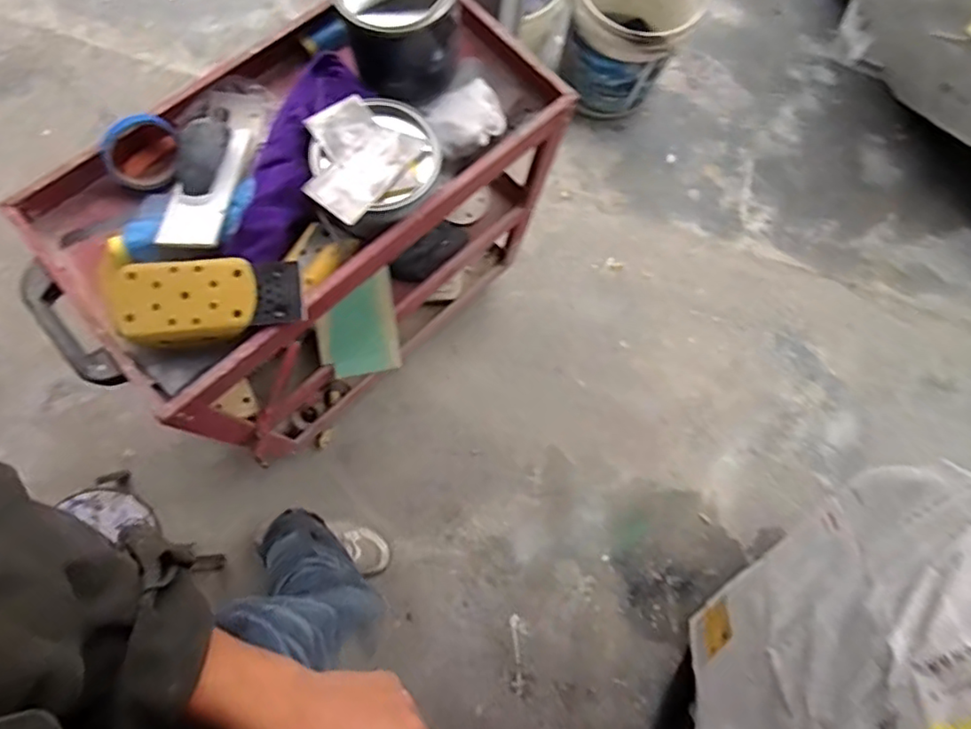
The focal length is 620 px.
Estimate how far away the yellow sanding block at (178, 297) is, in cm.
69.2
